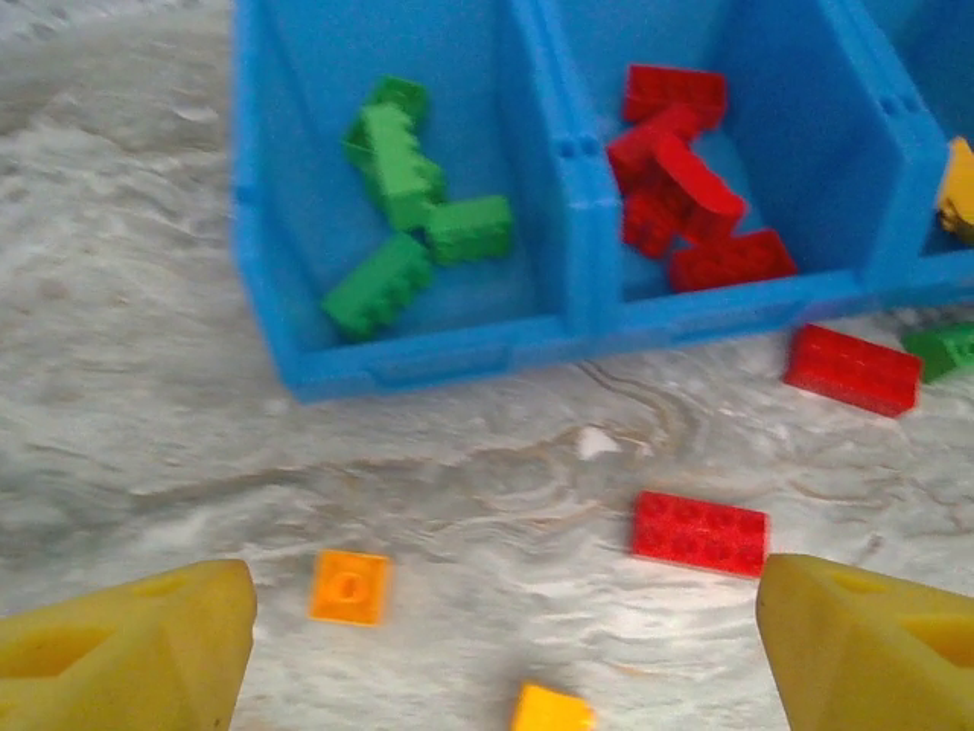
Question: Would a rule saying the gripper must be to the left of the red lego at (846, 369), in the camera's view, be satisfied?
Answer: yes

Question: To move the red lego at (846, 369) to the centre of the picture, should it be slid right or left?
Answer: left

Question: If the green lego at (370, 297) switched sides relative to the gripper, would it end up on the camera's left?
Answer: no

Question: In a 1x2 grid whose cells are indexed by increasing x, which cell contains the blue tray at (830, 140), column 0 or column 1?
Answer: column 1

